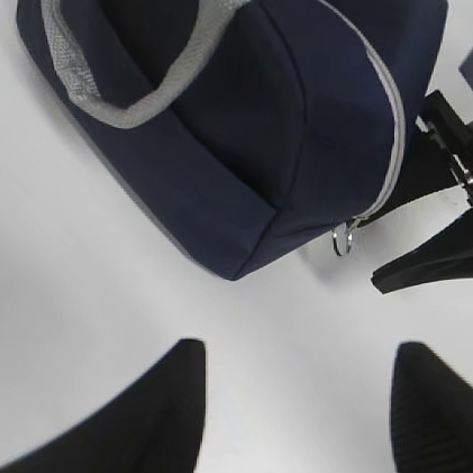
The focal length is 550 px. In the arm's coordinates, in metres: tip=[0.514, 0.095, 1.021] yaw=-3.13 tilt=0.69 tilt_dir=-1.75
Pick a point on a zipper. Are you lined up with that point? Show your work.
Zipper: at (385, 75)
Spot straight below the gripper: (237, 424)
Gap right in the picture ~ 0.046 m
Gap up in the picture ~ 0.137 m
Picture right, in the arm's axes = (cos(yaw), sin(yaw)) = (cos(-3.13), sin(-3.13)) = (-1.000, -0.012)
Picture up, in the arm's axes = (-sin(yaw), cos(yaw)) = (0.012, -1.000)
Move = gap right * picture right + gap up * picture up = 0.046 * (-1.000, -0.012) + 0.137 * (0.012, -1.000) = (-0.044, -0.138) m
Goal = tip + move = (0.514, 0.095) + (-0.044, -0.138) = (0.470, -0.043) m
Distance to move = sqrt((-0.044)**2 + (-0.138)**2) = 0.145 m
Lined up (within 0.02 m)? 0.145 >= 0.02, so no
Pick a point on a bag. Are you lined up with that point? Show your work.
Bag: at (253, 120)
Spot straight below the gripper: (237, 424)
Gap right in the picture ~ -0.008 m (measured parallel to the ground, though from here the point appears right of the landing spot)
Gap up in the picture ~ 0.129 m
Picture right, in the arm's axes = (cos(yaw), sin(yaw)) = (cos(-3.13), sin(-3.13)) = (-1.000, -0.012)
Picture up, in the arm's axes = (-sin(yaw), cos(yaw)) = (0.012, -1.000)
Move = gap right * picture right + gap up * picture up = -0.008 * (-1.000, -0.012) + 0.129 * (0.012, -1.000) = (0.010, -0.129) m
Goal = tip + move = (0.514, 0.095) + (0.010, -0.129) = (0.524, -0.034) m
Distance to move = sqrt(0.010**2 + (-0.129)**2) = 0.129 m
Lined up (within 0.02 m)? 0.129 >= 0.02, so no
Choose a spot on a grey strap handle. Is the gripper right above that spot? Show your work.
Grey strap handle: at (202, 36)
Spot straight below the gripper: (237, 424)
Gap right in the picture ~ -0.030 m
Gap up in the picture ~ 0.147 m
Picture right, in the arm's axes = (cos(yaw), sin(yaw)) = (cos(-3.13), sin(-3.13)) = (-1.000, -0.012)
Picture up, in the arm's axes = (-sin(yaw), cos(yaw)) = (0.012, -1.000)
Move = gap right * picture right + gap up * picture up = -0.030 * (-1.000, -0.012) + 0.147 * (0.012, -1.000) = (0.032, -0.147) m
Goal = tip + move = (0.514, 0.095) + (0.032, -0.147) = (0.546, -0.052) m
Distance to move = sqrt(0.032**2 + (-0.147)**2) = 0.150 m
Lined up (within 0.02 m)? 0.150 >= 0.02, so no
